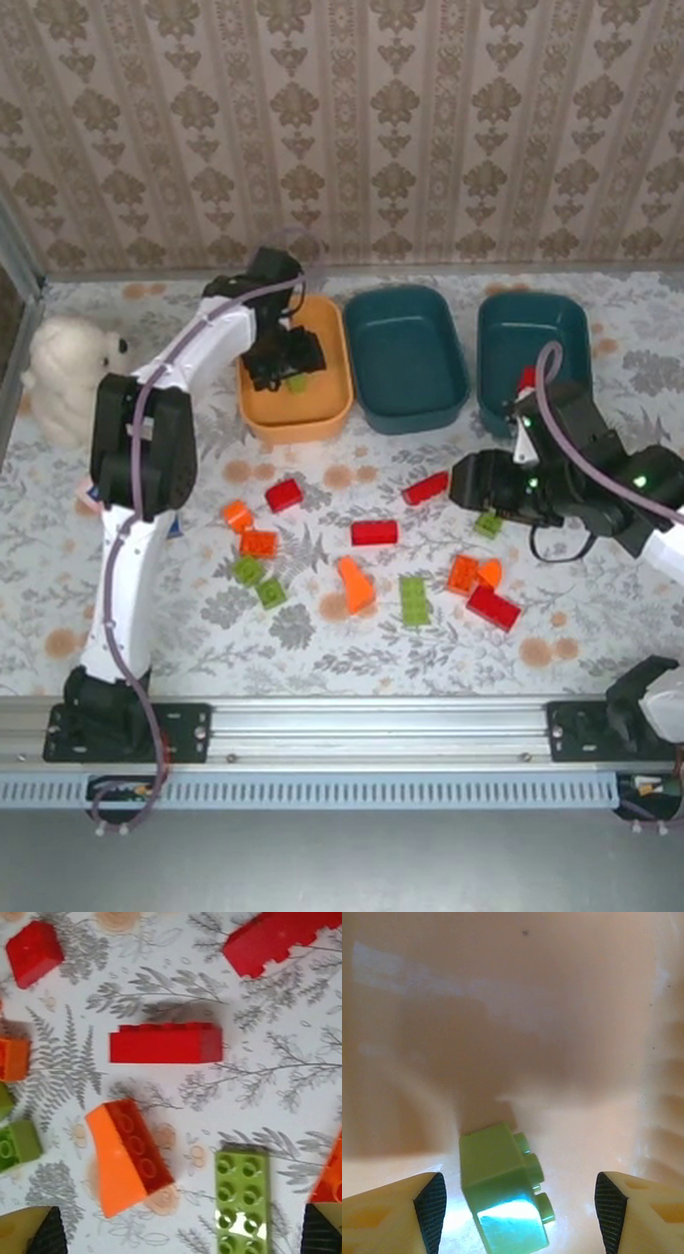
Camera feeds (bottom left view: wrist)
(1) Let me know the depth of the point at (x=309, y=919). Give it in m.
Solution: Depth: 0.229 metres.
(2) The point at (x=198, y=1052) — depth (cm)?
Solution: Close to 26.6 centimetres.
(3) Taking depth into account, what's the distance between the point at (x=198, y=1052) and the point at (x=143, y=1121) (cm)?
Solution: approx 8.0 centimetres
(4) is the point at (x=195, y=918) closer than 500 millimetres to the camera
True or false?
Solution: true
